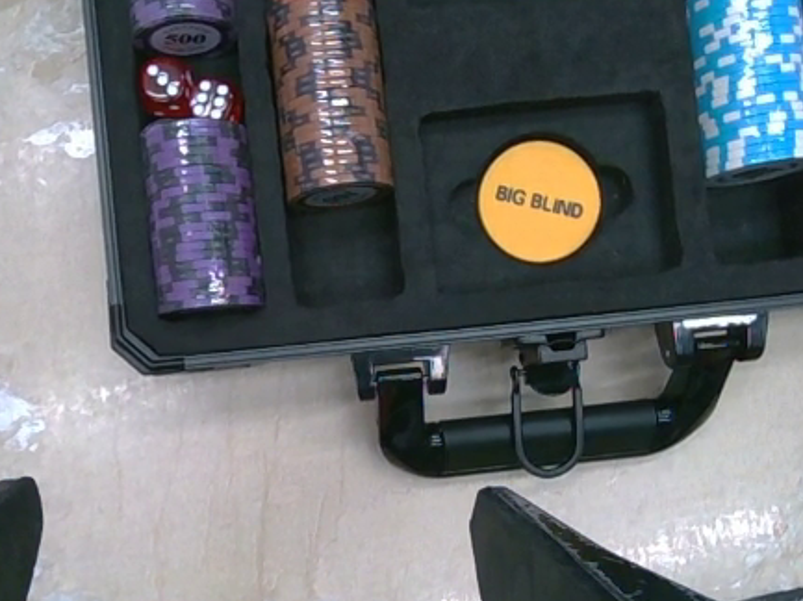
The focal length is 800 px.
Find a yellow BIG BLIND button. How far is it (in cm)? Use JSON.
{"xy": [536, 186], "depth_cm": 31.4}
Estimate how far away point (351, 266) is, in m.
0.318
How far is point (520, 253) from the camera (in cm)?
31.4
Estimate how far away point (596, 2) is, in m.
0.297
